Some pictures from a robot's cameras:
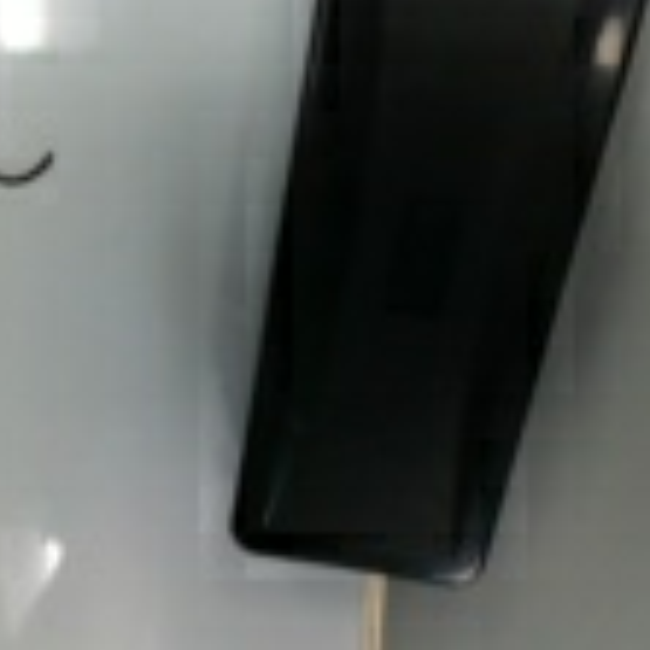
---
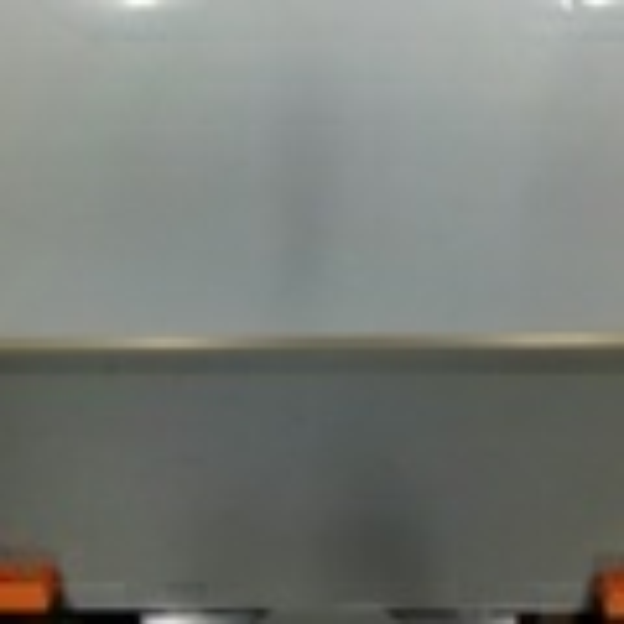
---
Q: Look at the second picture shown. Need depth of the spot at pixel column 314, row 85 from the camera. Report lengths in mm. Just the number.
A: 288
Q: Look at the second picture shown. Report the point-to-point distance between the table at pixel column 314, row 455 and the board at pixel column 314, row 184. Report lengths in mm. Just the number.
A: 127
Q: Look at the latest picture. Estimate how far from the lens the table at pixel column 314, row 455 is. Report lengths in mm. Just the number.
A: 359
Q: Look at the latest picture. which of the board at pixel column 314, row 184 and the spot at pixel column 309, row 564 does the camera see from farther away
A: spot at pixel column 309, row 564
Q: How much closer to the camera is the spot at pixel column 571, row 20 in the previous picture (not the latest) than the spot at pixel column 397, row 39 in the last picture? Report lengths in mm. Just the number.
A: 146
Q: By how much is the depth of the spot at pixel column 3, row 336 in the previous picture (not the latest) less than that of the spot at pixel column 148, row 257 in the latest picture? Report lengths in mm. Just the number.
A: 123
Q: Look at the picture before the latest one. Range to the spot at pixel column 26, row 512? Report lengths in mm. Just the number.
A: 202
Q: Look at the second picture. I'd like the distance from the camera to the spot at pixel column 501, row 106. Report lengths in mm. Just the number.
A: 289
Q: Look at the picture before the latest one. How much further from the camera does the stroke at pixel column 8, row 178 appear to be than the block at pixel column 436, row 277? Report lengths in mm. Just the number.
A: 31
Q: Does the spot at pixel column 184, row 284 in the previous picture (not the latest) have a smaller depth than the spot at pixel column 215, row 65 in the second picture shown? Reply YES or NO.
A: YES
